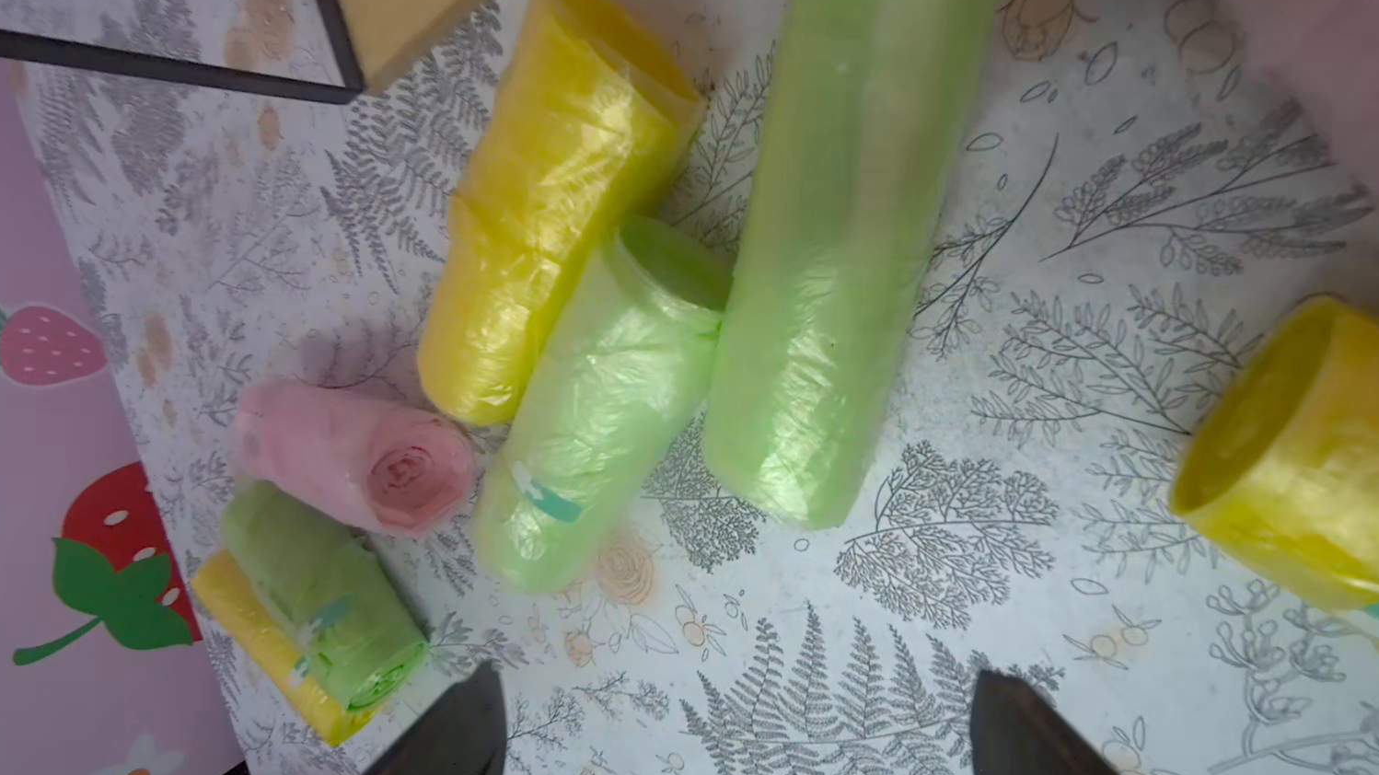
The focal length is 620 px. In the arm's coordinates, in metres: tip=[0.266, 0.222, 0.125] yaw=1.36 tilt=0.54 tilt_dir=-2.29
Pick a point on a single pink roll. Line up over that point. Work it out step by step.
Single pink roll: pixel (357, 472)
Where the gripper would land: (912, 461)
Offset right in the picture ≈ -0.216 m
Offset up in the picture ≈ -0.025 m
Picture right, in the arm's axes = (cos(yaw), sin(yaw)) = (cos(1.36), sin(1.36)) = (0.209, 0.978)
Picture up, in the arm's axes = (-sin(yaw), cos(yaw)) = (-0.978, 0.209)
Move = offset right * picture right + offset up * picture up = -0.216 * (0.209, 0.978) + (-0.025) * (-0.978, 0.209) = (-0.021, -0.216) m
Target = tip + move = (0.266, 0.222) + (-0.021, -0.216) = (0.245, 0.006) m
Length of the move = sqrt((-0.021)^2 + (-0.216)^2) = 0.217 m
Already lined up (within 0.02 m)? 0.217 >= 0.02, so no
